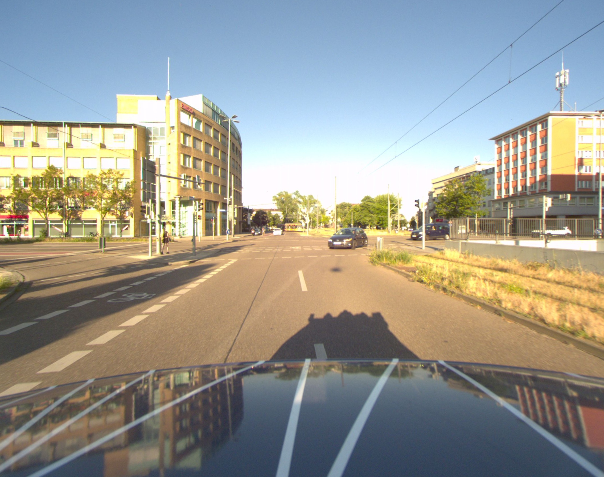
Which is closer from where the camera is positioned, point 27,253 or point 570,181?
point 27,253

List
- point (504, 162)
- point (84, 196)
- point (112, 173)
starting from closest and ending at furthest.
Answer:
point (112, 173) < point (84, 196) < point (504, 162)

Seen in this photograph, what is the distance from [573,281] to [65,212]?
61.5 meters

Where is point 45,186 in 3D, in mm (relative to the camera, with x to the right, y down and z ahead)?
(-39083, -8058, 40458)

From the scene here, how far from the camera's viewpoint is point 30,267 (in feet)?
45.0

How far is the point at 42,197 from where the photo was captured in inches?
1565

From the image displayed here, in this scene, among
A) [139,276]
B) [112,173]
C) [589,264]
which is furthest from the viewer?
[112,173]

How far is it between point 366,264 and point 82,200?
53506mm

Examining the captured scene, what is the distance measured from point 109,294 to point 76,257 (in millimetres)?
13721

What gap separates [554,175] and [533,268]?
56.1 metres

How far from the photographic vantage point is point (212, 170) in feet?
162

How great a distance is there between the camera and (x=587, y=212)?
46083 millimetres

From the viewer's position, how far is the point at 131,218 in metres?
45.7

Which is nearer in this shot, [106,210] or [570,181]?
[106,210]

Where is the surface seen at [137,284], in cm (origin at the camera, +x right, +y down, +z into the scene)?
(-535, 149, 869)

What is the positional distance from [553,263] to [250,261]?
11.6m

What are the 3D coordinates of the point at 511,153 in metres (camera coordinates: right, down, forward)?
(45.51, -18.32, 54.12)

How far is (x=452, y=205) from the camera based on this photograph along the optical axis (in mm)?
69061

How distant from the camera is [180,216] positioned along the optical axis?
4217cm

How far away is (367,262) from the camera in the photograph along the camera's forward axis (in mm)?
11714

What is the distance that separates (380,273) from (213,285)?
18.0 ft

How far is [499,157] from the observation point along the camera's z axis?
57994 millimetres
